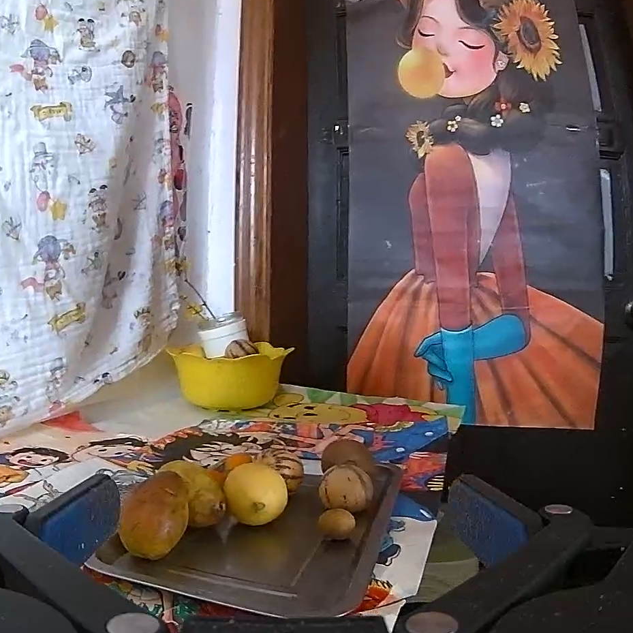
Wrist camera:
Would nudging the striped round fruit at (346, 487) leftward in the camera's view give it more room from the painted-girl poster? Yes
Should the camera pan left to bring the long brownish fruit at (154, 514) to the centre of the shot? Yes
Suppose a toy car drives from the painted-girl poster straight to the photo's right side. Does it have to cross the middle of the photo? No
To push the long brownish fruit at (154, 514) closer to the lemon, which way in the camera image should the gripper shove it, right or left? Right
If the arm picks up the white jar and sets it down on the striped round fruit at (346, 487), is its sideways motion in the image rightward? Yes
